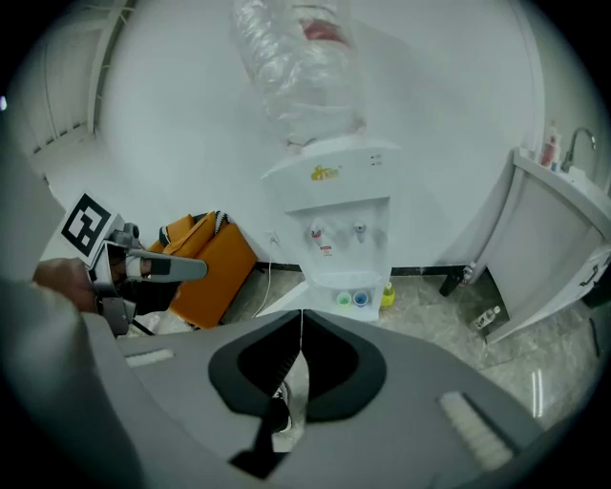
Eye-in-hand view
viewer distance to the surface at (301, 224) (metres) ... 0.42
the surface at (224, 298) distance from viewpoint (metres) ... 0.98
the surface at (407, 134)/the surface at (332, 185) farther from lens ... surface at (407, 134)
the surface at (385, 300) depth (from camera) (metres) ... 0.74
the surface at (251, 275) depth (metres) ... 1.33
the surface at (339, 189) distance from viewpoint (metres) ... 0.33
